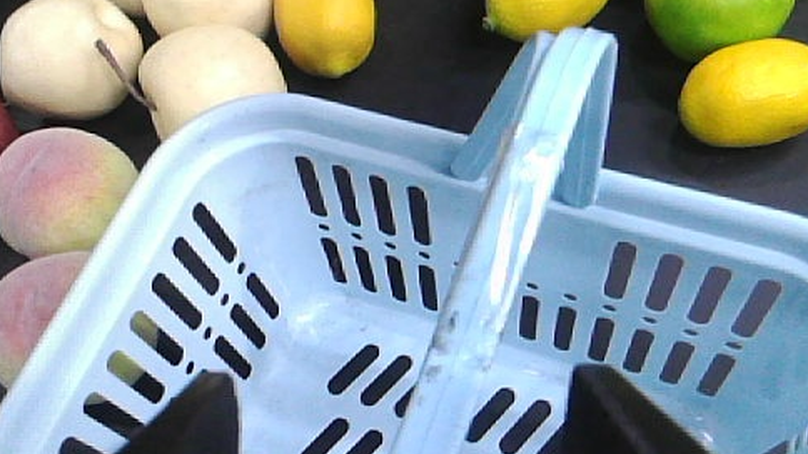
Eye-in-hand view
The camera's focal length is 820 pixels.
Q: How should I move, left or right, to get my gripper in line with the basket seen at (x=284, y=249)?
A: Left
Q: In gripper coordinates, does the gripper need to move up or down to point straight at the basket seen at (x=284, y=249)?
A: Down
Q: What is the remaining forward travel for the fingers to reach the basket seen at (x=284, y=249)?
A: 0.264 m
